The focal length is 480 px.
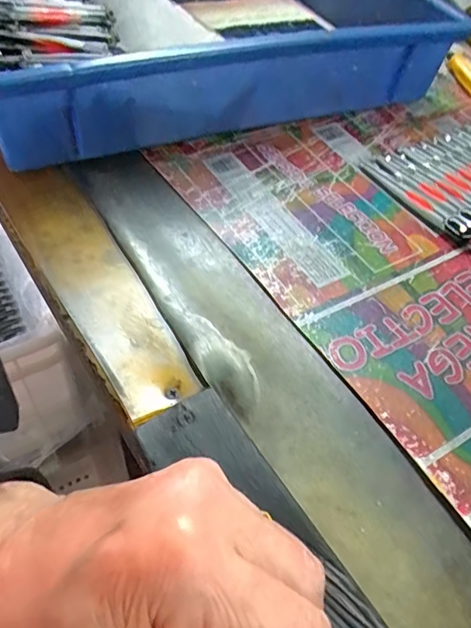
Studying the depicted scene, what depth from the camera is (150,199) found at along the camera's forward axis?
0.352 meters

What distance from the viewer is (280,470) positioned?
0.798 feet

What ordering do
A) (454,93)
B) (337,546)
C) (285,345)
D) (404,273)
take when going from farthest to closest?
(454,93) → (404,273) → (285,345) → (337,546)

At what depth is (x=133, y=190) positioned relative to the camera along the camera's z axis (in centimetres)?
35.7

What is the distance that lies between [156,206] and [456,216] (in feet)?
0.719

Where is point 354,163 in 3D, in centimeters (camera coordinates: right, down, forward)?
(9.9, -12.5, 41.4)

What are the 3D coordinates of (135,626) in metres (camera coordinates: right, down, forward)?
(-0.024, 0.076, 0.113)

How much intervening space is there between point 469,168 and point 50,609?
1.409 feet

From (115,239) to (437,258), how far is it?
0.744 feet

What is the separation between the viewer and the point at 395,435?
10.15 inches

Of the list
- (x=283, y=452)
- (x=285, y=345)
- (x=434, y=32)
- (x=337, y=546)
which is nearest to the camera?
(x=337, y=546)

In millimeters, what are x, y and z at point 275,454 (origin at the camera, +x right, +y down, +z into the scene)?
(21, 73, 246)

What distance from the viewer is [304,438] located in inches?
9.95

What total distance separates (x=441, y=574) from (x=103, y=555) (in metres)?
0.172

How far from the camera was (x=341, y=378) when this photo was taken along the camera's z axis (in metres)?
0.278

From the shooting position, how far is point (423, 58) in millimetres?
447

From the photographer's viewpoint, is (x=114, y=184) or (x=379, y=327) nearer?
(x=379, y=327)

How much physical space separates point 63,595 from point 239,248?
0.817 ft

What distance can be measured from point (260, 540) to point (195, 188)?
0.945ft

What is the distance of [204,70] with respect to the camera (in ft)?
1.177

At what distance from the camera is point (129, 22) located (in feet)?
1.597

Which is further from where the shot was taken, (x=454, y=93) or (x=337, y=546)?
(x=454, y=93)

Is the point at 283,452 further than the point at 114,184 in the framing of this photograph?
No
